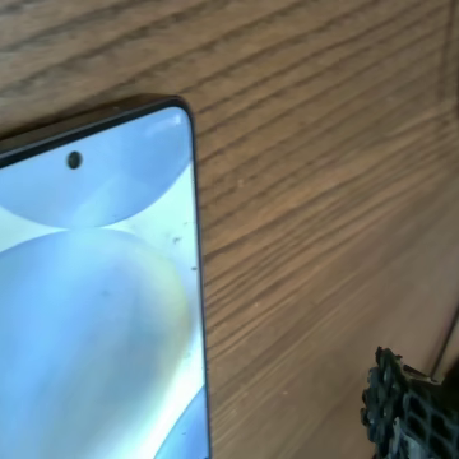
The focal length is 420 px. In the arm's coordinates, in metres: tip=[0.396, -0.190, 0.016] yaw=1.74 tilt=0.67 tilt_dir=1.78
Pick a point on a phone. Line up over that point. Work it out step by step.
Phone: pixel (27, 255)
Where the gripper would land: (126, 332)
Gap right in the image ≈ -0.022 m
Gap up in the image ≈ 0.030 m
Image right, in the arm's axes = (cos(yaw), sin(yaw)) = (cos(1.74), sin(1.74)) = (-0.168, 0.986)
Image up, in the arm's axes = (-sin(yaw), cos(yaw)) = (-0.986, -0.168)
Move = gap right * image right + gap up * image up = -0.022 * (-0.168, 0.986) + 0.030 * (-0.986, -0.168) = (-0.026, -0.027) m
Target = tip + move = (0.396, -0.190) + (-0.026, -0.027) = (0.370, -0.217) m
Distance to move = sqrt((-0.026)^2 + (-0.027)^2) = 0.037 m
Lined up already (within 0.02 m)? 0.037 >= 0.02, so no
